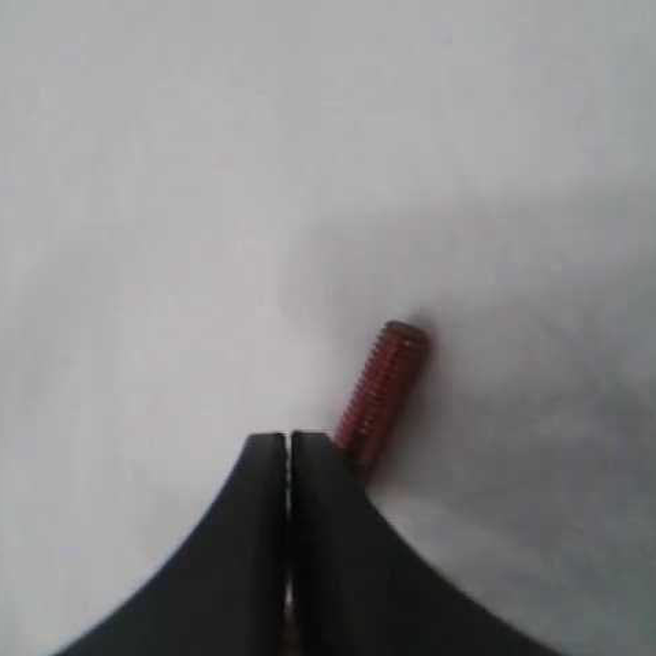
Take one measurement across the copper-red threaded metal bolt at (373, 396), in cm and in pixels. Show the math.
True size ≈ 1.0 cm
Opposite edges: (355, 388), (403, 410)
Apparent size = √((403 - 355)² + (410 - 388)²) = 53 px
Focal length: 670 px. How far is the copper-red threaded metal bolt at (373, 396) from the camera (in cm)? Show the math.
Distance = focal length × true size / apparent size = 670 × 1.0 / 53 = 12.6 cm
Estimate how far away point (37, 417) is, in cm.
25.9
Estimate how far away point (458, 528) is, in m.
0.124
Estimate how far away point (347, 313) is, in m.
0.148
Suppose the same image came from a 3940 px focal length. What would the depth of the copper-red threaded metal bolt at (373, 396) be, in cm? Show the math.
Distance = focal length × true size / apparent size = 3940 × 1.0 / 53 = 74.3 cm
